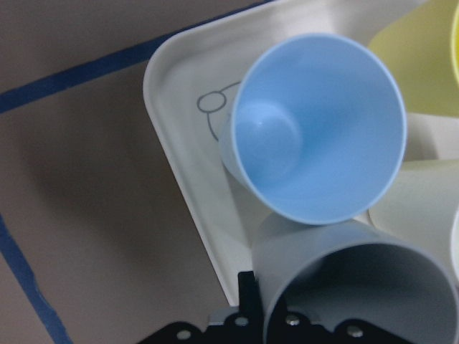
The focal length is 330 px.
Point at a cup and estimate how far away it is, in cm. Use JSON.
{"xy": [313, 136], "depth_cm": 18.4}
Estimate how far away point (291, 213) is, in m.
0.14
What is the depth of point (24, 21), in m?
0.18
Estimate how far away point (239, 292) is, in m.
0.14
